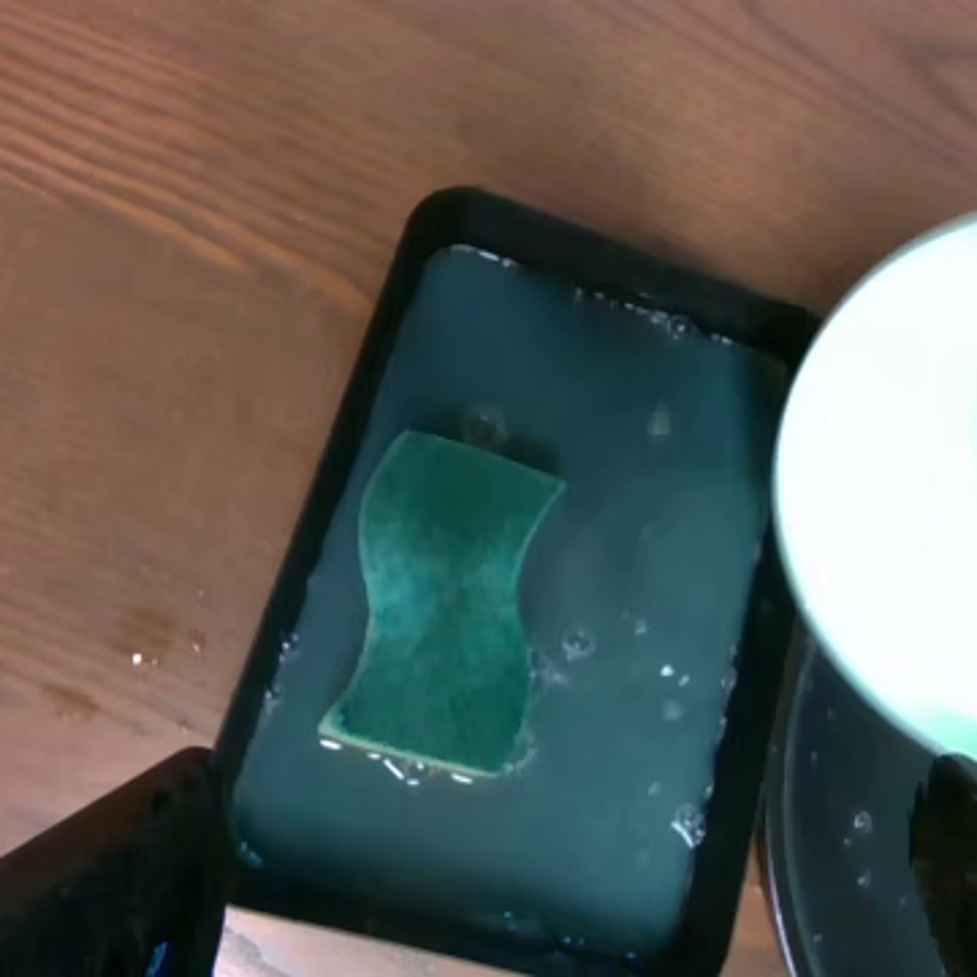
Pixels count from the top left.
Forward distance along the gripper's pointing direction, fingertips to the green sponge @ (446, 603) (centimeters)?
Roughly 19.7 cm
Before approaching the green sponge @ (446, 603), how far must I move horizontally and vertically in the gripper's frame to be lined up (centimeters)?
Left 4.6 cm, down 10.5 cm
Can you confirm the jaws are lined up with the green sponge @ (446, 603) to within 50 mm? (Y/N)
N
